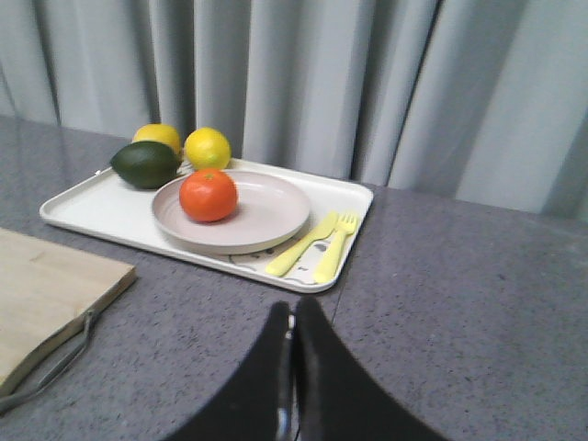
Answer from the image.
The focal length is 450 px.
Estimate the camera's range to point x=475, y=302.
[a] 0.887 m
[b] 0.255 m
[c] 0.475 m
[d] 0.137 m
c
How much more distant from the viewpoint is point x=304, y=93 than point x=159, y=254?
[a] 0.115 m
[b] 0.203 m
b
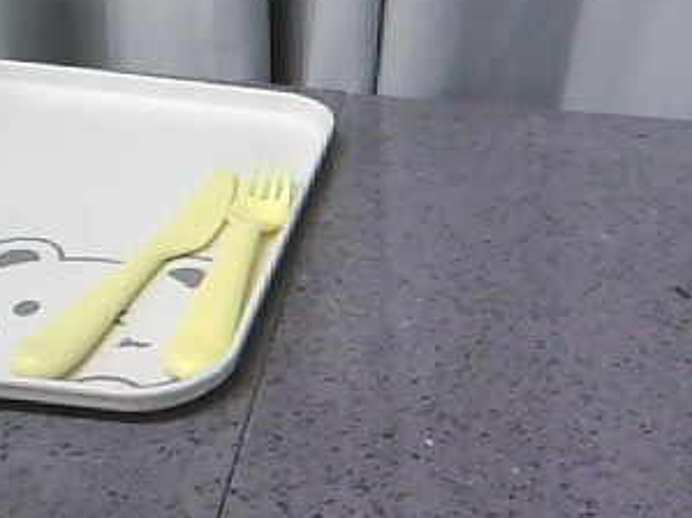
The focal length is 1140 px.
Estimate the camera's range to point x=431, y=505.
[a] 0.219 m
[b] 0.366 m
b
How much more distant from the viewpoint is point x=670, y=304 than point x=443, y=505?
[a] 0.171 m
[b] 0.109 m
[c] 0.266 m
b
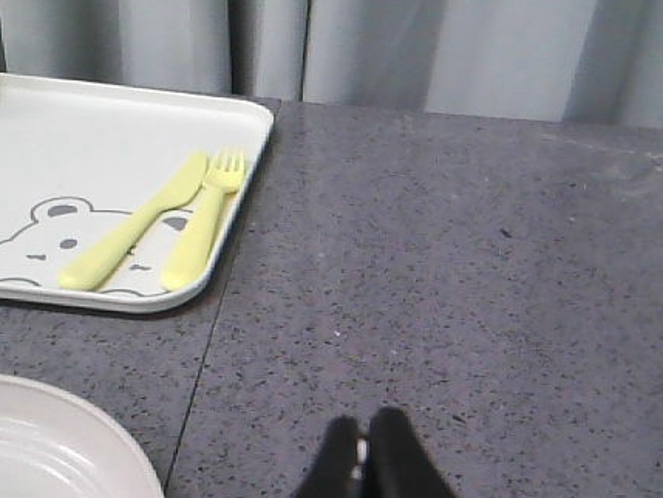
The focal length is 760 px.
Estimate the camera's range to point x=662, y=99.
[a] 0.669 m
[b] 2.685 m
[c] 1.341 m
a
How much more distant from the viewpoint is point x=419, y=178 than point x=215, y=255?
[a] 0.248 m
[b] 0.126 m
b
